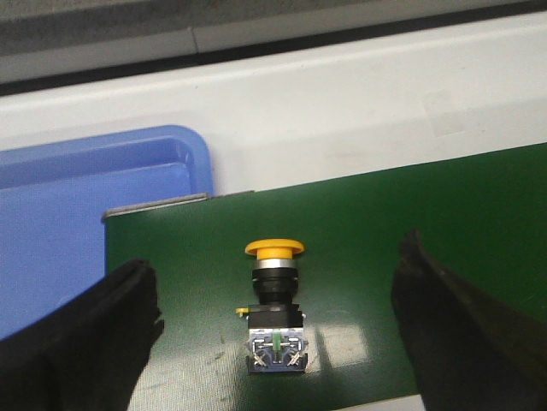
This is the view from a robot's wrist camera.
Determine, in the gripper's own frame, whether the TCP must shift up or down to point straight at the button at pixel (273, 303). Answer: To aim directly at the button at pixel (273, 303), the end effector must shift, in its own frame, down.
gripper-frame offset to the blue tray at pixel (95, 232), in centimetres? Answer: Using the gripper's own axes, the move from the fingertips to the blue tray at pixel (95, 232) is 14.8 centimetres to the left, 8.9 centimetres down and 22.8 centimetres forward.
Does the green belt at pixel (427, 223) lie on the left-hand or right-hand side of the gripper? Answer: The green belt at pixel (427, 223) lies to the gripper's right.
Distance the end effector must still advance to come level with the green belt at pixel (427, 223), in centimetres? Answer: Counting only the direction the gripper points, the green belt at pixel (427, 223) is ahead of the jaw tips by 16.1 centimetres.
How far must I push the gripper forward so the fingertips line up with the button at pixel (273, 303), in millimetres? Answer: The button at pixel (273, 303) lies ahead of the gripper tips, along the gripper axis, by 117 millimetres.
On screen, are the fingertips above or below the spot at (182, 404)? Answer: The fingertips appear above the spot at (182, 404) in the picture.
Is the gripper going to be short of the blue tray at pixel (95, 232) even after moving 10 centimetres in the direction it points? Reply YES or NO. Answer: YES
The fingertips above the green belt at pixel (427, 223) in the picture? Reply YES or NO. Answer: NO.
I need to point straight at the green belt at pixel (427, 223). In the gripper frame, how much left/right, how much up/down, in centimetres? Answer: The alignment correction needed for the green belt at pixel (427, 223) in the gripper's frame is 10.7 centimetres to the right and 5.0 centimetres down.
